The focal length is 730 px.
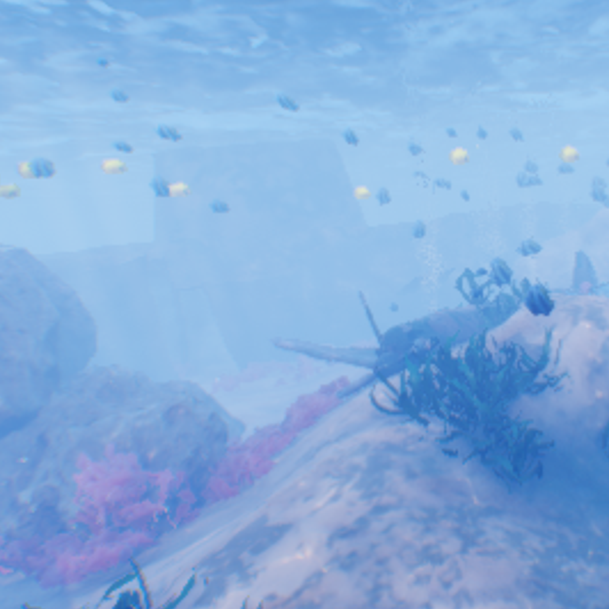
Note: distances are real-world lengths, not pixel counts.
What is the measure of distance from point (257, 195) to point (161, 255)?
596 centimetres

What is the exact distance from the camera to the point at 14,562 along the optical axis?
1450 centimetres

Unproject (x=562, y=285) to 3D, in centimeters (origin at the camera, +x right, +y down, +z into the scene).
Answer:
(1170, -89, 3151)

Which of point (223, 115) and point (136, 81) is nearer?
point (136, 81)

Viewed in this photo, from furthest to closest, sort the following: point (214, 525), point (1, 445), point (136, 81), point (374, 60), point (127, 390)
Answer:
point (136, 81) → point (374, 60) → point (127, 390) → point (1, 445) → point (214, 525)

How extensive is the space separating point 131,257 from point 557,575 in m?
30.1

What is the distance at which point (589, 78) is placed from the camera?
35072mm

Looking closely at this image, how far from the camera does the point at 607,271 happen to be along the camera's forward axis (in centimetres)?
3139

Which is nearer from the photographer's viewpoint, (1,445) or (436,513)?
(436,513)

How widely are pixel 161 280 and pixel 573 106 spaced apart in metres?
26.4

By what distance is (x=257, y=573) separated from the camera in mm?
9011

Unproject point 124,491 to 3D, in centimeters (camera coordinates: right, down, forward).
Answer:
(-293, 320, 1387)

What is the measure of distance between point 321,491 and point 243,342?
2416 centimetres

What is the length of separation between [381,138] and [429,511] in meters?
45.6

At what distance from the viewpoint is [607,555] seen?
8914mm

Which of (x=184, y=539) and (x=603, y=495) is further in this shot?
(x=184, y=539)

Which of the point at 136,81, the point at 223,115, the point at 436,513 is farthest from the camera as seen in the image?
the point at 223,115

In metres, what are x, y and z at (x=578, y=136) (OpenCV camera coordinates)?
(22.77, -14.06, 57.07)

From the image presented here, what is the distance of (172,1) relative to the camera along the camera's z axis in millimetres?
22309

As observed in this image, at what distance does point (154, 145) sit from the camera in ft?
164

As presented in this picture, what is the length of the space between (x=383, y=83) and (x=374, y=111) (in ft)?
23.1

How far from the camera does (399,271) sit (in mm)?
37331

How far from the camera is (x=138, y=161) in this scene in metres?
57.2
